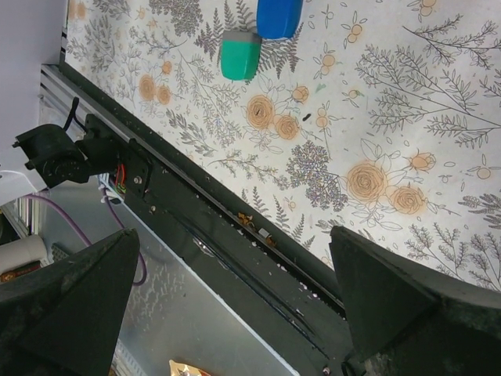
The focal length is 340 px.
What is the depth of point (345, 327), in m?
0.390
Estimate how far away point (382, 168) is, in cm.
32.9
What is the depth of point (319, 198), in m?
0.378
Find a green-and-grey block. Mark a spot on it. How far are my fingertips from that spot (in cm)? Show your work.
Where the fingertips would meet: at (233, 233), depth ≈ 14.9 cm
Green-and-grey block: at (240, 43), depth ≈ 37.5 cm
Ahead = object depth − fingertip depth = 37.5 − 14.9 = 22.6 cm
Right of the fingertips ≈ 0.6 cm
Down from the fingertips ≈ -18.3 cm
Distance = √(ahead² + right² + down²) = √(22.6² + 0.6² + (-18.3)²) = 29.1 cm
